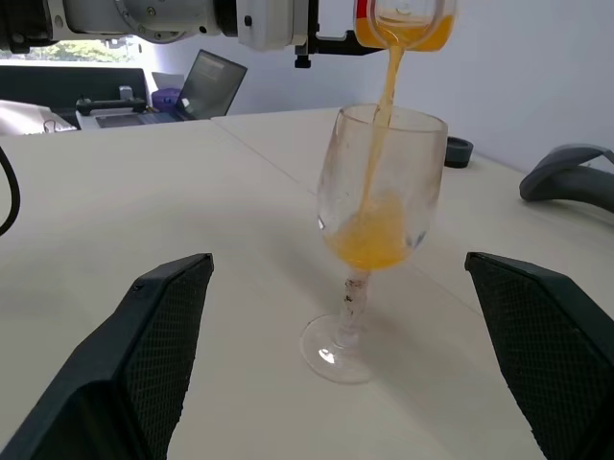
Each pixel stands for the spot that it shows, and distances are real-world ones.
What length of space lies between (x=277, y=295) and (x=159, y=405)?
0.245 meters

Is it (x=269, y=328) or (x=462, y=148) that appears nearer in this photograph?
(x=269, y=328)

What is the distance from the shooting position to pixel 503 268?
0.285ft

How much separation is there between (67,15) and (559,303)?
0.297 metres

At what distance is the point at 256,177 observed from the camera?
1.641 ft

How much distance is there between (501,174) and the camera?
0.595m

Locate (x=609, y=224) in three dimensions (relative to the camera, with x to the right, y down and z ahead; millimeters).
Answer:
(399, -8, 484)

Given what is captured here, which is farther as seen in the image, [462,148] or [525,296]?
[462,148]

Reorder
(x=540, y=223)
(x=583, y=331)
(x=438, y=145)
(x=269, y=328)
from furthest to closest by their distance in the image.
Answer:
(x=540, y=223)
(x=269, y=328)
(x=438, y=145)
(x=583, y=331)

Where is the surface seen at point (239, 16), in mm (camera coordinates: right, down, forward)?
(-37, -125, 218)

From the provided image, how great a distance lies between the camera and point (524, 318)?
0.254ft

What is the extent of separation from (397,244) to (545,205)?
424 millimetres

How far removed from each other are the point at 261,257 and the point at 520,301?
0.941 ft

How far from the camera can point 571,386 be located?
64mm

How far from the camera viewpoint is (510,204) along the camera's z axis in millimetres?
507

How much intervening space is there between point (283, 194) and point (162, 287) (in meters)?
0.394

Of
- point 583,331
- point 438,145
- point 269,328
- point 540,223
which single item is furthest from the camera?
point 540,223

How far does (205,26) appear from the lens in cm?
24.7

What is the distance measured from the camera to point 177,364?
0.247ft

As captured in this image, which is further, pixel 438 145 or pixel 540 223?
pixel 540 223

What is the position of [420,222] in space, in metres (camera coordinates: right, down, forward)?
(0.061, -0.004, 0.197)

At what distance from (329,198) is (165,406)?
14.3 centimetres

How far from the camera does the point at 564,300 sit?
0.227ft
